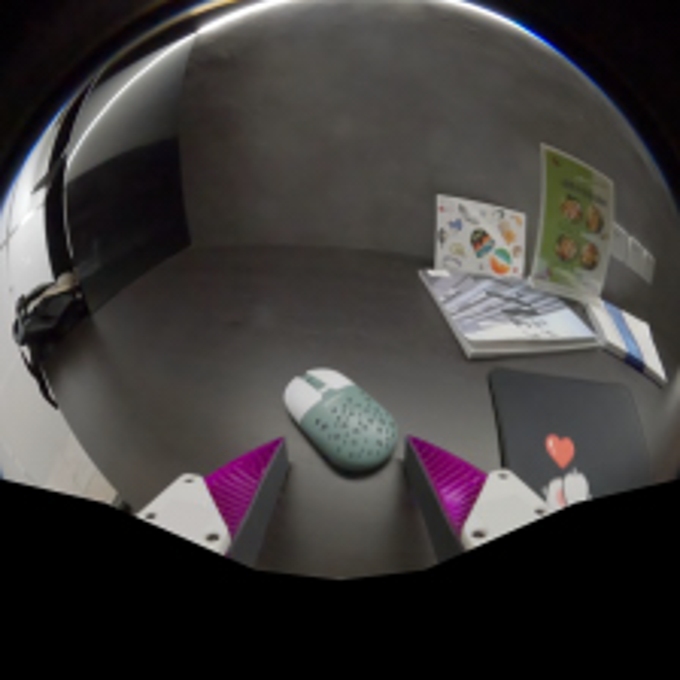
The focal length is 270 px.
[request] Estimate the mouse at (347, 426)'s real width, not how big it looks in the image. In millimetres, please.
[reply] 58 mm
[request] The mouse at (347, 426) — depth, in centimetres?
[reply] 18.6 cm
